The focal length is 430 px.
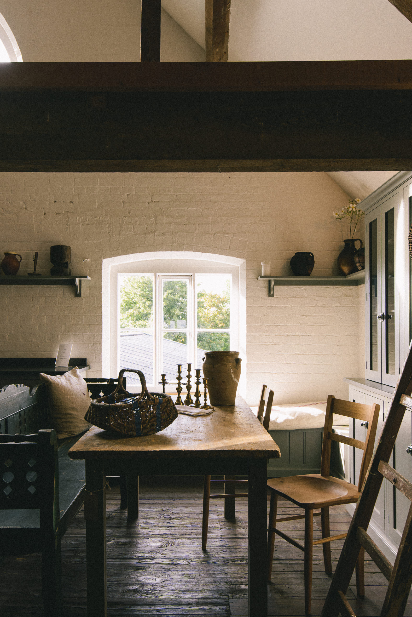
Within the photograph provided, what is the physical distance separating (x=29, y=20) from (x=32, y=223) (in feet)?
6.64

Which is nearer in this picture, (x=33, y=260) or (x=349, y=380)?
(x=349, y=380)

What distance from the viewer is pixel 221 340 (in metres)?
4.78

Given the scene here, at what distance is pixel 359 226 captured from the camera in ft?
14.4

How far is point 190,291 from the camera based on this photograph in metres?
4.77

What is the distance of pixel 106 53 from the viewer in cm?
437

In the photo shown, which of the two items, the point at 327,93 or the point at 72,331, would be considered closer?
the point at 327,93

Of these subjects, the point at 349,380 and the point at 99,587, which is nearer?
the point at 99,587

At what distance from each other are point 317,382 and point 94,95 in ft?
11.6

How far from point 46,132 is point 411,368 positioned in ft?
5.75

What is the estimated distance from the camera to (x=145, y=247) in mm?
4411

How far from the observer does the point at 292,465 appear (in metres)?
3.78

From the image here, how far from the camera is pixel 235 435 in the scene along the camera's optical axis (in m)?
2.00

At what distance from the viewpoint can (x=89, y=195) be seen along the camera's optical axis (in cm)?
442

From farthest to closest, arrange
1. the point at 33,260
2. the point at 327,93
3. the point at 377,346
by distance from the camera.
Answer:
the point at 33,260
the point at 377,346
the point at 327,93

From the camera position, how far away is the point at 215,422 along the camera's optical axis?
2.28 m

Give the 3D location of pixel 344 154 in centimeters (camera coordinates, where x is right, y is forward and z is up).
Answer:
(53, 165, 59)

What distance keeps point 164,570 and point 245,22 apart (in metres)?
3.88

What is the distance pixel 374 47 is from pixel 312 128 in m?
1.47

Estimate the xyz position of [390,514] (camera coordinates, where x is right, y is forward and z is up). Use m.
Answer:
(1.07, 2.49, -1.20)

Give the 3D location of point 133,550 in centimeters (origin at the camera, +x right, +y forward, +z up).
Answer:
(-44, 259, -146)

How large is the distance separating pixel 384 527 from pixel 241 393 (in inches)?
82.5

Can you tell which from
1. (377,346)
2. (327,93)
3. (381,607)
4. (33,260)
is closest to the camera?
(327,93)
